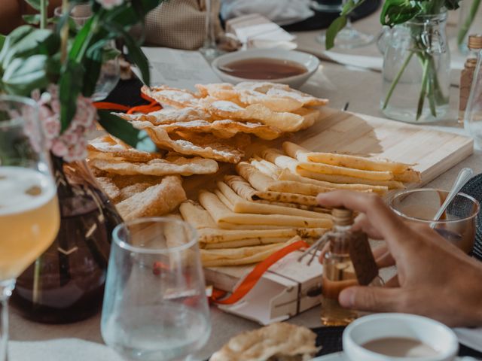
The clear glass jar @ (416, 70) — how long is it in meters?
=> Approximately 0.15 m.
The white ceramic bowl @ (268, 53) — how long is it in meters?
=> Approximately 0.16 m.
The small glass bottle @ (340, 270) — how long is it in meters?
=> Approximately 0.11 m.
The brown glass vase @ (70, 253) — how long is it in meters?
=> Approximately 0.16 m.
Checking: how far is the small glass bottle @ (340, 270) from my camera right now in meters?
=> 1.18 m, roughly.
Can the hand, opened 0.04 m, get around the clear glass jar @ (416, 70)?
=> No.
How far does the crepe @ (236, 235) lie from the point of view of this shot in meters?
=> 1.32 m from the camera.
